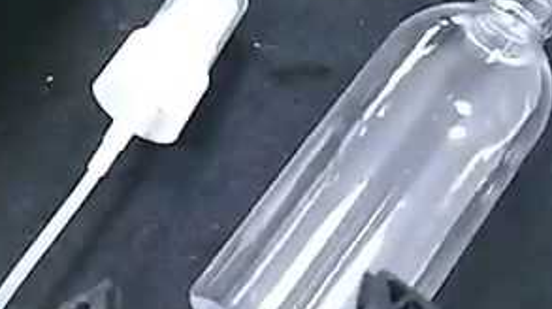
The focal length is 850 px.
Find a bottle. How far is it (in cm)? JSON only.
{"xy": [396, 178], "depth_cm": 18.3}
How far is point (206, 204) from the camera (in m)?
0.204
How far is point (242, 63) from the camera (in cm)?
21.5
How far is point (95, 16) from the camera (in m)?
0.217
